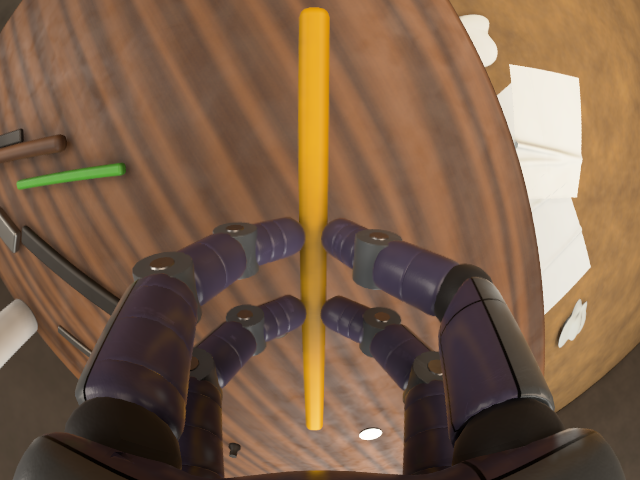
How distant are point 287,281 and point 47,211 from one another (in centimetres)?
38.3

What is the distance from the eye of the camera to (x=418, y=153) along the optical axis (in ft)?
0.971

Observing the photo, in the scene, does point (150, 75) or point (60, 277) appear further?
point (60, 277)

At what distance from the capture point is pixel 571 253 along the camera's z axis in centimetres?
122.3

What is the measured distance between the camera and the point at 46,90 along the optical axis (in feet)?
0.795

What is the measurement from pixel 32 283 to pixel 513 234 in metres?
0.788

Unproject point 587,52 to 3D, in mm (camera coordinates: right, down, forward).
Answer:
(1357, -951, 823)

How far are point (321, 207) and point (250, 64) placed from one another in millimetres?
217

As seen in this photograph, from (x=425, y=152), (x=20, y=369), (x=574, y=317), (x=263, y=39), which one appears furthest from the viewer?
(x=574, y=317)

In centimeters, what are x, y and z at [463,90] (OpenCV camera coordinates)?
(15.8, -16.5, 26.9)

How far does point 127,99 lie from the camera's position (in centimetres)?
26.3

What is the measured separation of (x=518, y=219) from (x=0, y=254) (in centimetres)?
88.7

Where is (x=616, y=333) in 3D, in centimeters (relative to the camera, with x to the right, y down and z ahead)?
(258.8, 81.6, 153.4)

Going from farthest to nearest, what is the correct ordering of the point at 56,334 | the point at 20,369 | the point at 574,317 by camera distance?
the point at 574,317, the point at 20,369, the point at 56,334

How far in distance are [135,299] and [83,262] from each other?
16.03 inches

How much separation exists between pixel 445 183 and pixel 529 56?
120.6 cm

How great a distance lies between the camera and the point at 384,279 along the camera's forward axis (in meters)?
0.105

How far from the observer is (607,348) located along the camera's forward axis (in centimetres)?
159.2

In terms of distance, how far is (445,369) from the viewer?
61 millimetres

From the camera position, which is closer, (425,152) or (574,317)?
(425,152)

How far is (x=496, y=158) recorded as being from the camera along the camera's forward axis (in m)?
0.297

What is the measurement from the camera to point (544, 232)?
1.174 metres

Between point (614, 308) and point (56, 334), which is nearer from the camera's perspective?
point (56, 334)
